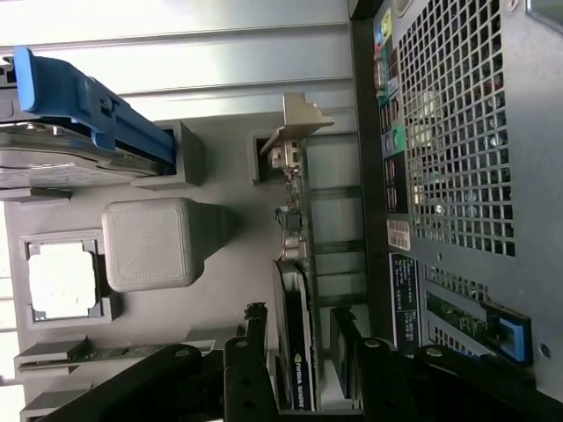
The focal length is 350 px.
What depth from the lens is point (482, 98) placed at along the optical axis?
0.399 ft

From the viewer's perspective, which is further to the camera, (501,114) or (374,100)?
(374,100)

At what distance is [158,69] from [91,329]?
19.3 cm

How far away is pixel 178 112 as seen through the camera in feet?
0.819

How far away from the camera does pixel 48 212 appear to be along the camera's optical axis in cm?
24.5

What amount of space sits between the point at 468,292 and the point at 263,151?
0.425 feet

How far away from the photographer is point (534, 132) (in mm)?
99

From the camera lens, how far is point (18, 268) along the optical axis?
24.4cm

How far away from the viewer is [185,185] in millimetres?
224

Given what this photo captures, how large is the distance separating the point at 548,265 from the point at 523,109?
4.7 cm

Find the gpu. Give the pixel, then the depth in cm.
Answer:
(297,300), 17.4 cm

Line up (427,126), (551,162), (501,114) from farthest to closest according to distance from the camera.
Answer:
(427,126), (501,114), (551,162)

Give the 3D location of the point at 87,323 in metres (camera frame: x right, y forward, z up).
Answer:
(-0.132, 0.234, -0.074)

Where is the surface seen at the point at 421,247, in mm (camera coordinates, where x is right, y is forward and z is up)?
(76, 185, -17)

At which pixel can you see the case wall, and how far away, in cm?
[457, 132], 14.0 cm

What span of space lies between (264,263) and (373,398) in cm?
17.4

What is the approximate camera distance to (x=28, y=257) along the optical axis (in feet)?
0.769

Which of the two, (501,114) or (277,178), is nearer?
(501,114)

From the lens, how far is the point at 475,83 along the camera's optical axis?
126mm
